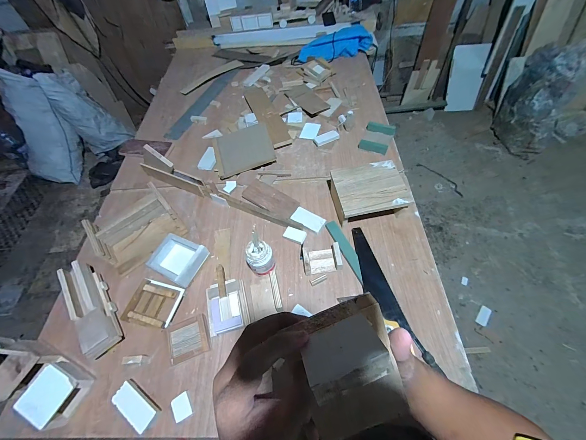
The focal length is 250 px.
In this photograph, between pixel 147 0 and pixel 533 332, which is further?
pixel 147 0

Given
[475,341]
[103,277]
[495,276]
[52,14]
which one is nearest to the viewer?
[103,277]

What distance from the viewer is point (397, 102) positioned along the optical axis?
7.404ft

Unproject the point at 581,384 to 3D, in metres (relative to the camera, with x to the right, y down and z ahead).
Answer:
(1.358, 0.772, 1.178)

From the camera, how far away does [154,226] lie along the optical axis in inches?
36.08

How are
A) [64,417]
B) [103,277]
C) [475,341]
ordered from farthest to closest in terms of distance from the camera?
[475,341]
[103,277]
[64,417]

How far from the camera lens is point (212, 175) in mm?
1037

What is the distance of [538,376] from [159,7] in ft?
10.636

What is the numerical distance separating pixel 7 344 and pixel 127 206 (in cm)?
53.6

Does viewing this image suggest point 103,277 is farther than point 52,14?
No

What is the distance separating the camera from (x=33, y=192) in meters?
2.047

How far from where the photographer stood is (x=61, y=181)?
204.1 centimetres

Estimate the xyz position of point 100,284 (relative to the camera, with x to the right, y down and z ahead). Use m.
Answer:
(-0.605, 0.202, 0.785)

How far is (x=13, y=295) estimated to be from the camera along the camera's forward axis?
1.554 m

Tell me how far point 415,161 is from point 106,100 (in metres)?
2.704

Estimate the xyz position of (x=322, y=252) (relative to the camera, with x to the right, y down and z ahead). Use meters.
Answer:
(0.095, 0.108, 0.821)

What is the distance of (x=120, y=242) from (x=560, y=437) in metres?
1.996

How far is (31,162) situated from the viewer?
1989mm

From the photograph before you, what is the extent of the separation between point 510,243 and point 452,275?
1.442 feet

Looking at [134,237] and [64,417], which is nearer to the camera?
[64,417]

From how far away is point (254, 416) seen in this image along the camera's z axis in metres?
0.189

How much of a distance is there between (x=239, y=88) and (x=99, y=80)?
5.295ft

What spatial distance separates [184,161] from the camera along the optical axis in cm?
107.8
